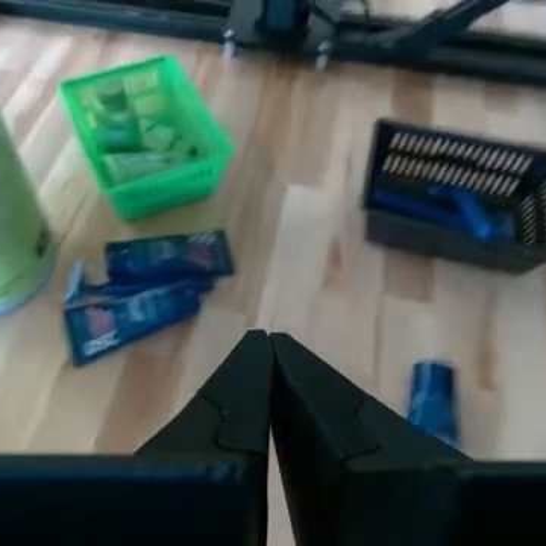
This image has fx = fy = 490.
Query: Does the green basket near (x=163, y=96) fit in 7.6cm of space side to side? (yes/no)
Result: No.
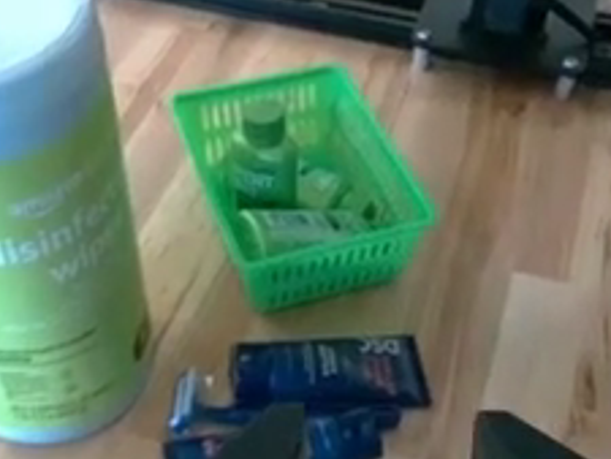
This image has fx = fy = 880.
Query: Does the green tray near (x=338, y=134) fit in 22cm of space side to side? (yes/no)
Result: Yes.
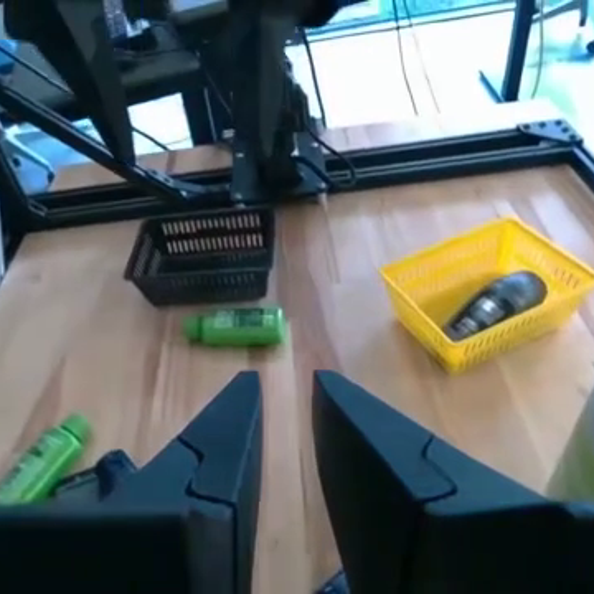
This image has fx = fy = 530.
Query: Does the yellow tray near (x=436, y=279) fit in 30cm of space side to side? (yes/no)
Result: Yes.
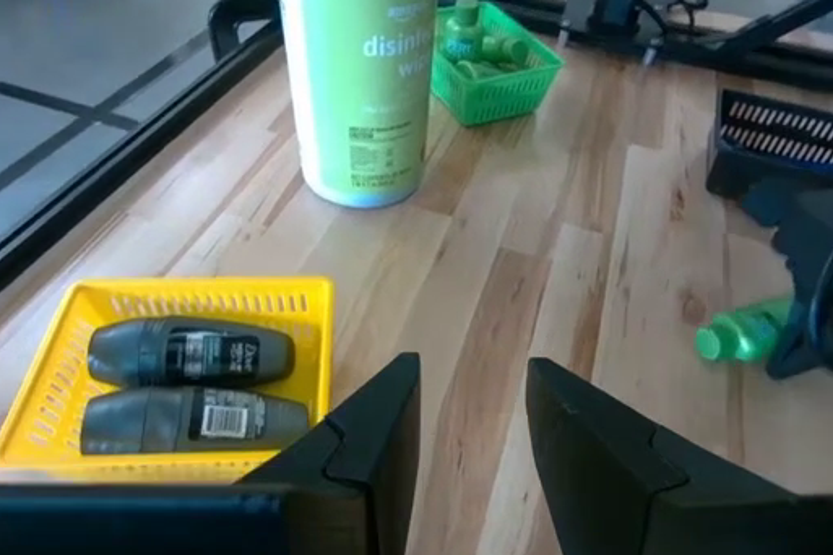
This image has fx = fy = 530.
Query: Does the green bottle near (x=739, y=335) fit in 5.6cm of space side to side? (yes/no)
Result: Yes.
